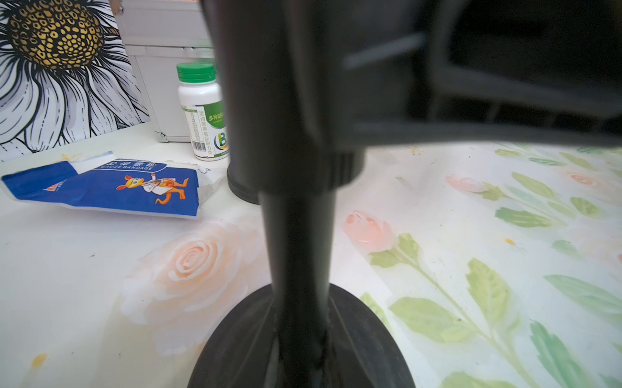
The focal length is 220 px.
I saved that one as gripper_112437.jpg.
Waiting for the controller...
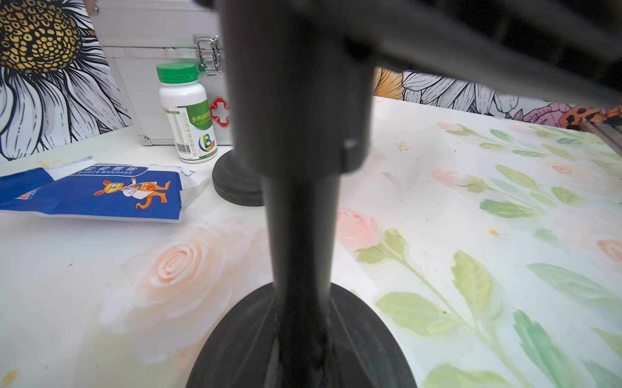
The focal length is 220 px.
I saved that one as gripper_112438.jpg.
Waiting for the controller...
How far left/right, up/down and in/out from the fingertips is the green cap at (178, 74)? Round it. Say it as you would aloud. left fourteen centimetres / up eight centimetres / forward twenty-one centimetres
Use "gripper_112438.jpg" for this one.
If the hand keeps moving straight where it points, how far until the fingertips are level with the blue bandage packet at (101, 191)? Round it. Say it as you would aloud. ten centimetres
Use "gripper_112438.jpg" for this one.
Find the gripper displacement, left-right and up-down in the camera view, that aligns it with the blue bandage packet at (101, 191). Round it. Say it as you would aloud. left eighteen centimetres / up zero centimetres
